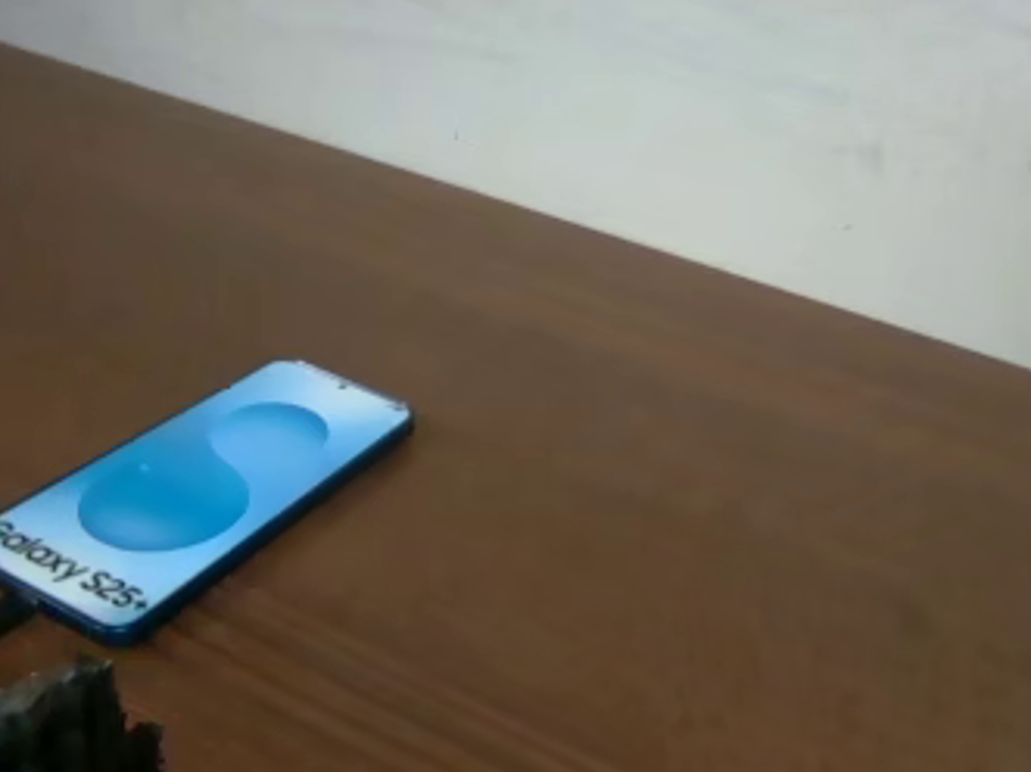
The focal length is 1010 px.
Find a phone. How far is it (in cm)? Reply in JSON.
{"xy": [126, 536], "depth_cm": 34.1}
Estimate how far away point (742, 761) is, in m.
0.315
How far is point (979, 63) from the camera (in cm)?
55.7
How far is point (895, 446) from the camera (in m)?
0.499
